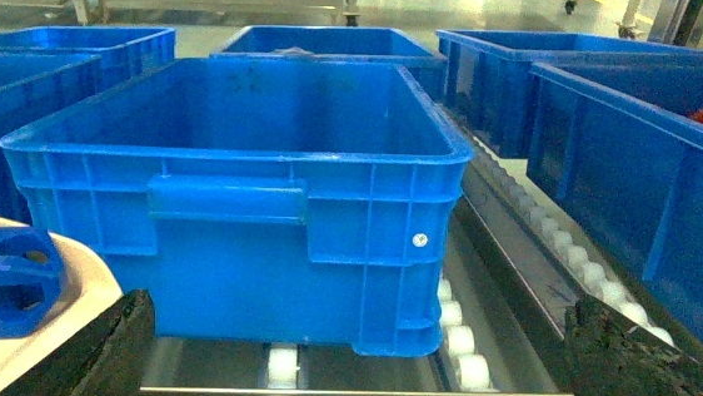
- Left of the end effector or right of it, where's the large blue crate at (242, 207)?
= left
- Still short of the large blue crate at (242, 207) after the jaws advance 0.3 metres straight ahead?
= No
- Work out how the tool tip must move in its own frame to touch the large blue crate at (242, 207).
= Left by 0.057 metres, then down by 0.094 metres, then forward by 0.196 metres
